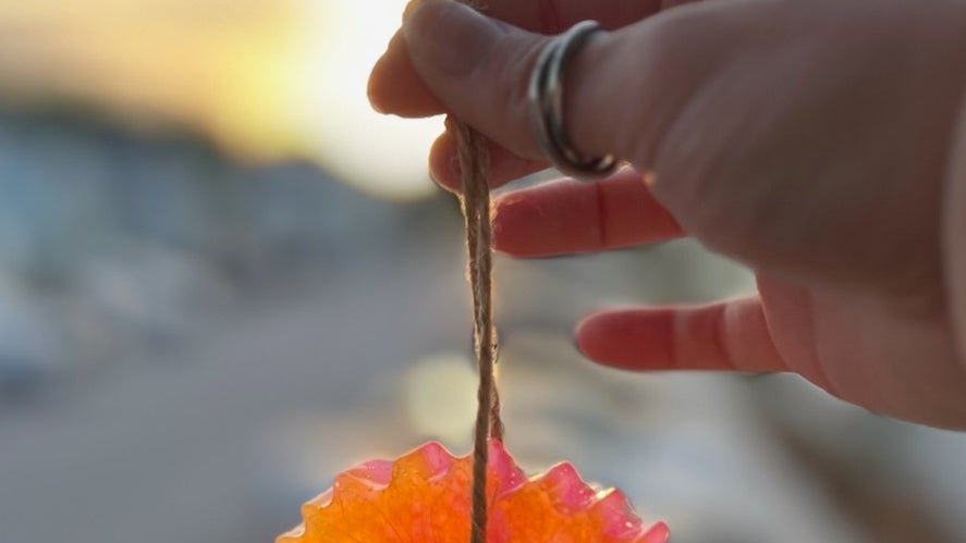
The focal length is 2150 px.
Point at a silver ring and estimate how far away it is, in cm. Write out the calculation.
Position in the image: (555, 107)
Edges: (553, 36), (575, 179)
Size in pixels = √((575 − 553)² + (179 − 36)²) = 145 px
Physical size ≈ 1.9 cm
Distance from the camera = focal length × physical size / size in pixels = 2150 × 1.9 / 145 = 28.2 cm
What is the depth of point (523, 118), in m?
0.29
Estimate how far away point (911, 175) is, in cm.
25.9
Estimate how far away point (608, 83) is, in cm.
27.8
